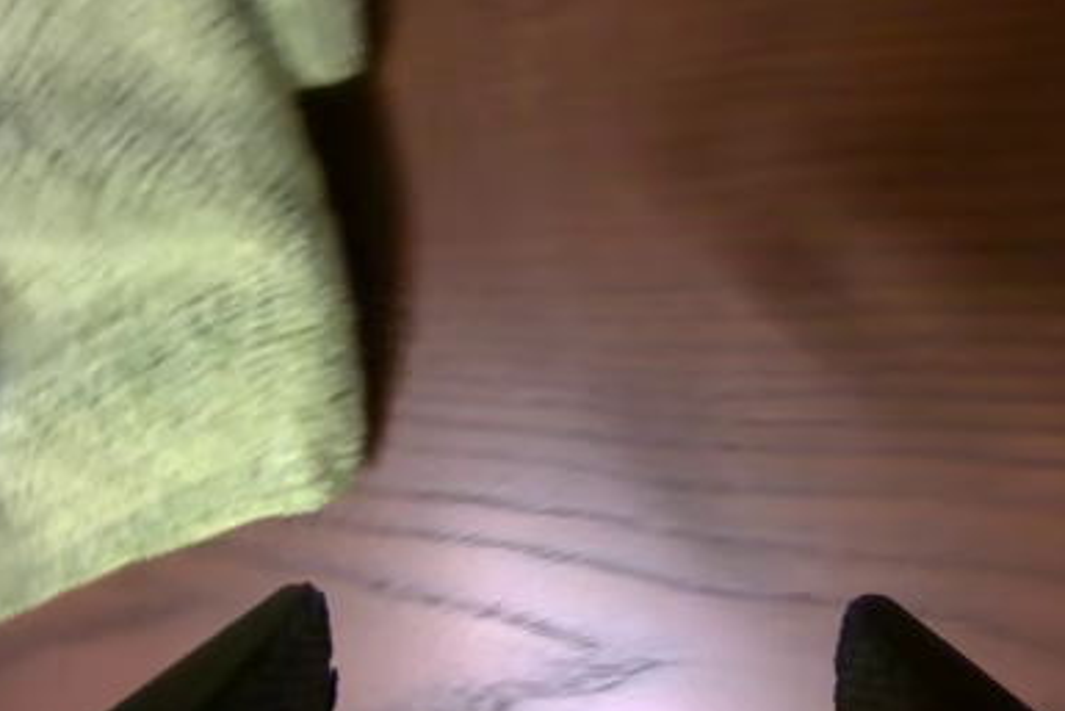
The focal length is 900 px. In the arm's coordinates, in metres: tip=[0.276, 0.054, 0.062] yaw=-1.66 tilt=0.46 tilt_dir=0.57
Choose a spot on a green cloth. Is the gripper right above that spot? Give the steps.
Green cloth: pixel (26, 20)
Where the gripper would land: (700, 498)
Gap right in the picture ≈ -0.119 m
Gap up in the picture ≈ 0.087 m
Picture right, in the arm's axes = (cos(yaw), sin(yaw)) = (cos(-1.66), sin(-1.66)) = (-0.089, -0.996)
Picture up, in the arm's axes = (-sin(yaw), cos(yaw)) = (0.996, -0.089)
Move = gap right * picture right + gap up * picture up = -0.119 * (-0.089, -0.996) + 0.087 * (0.996, -0.089) = (0.097, 0.111) m
New position = tip + move = (0.276, 0.054) + (0.097, 0.111) = (0.373, 0.165) m
Length of the move = sqrt(0.097^2 + 0.111^2) = 0.147 m
Lined up (within 0.02 m)? 0.147 >= 0.02, so no
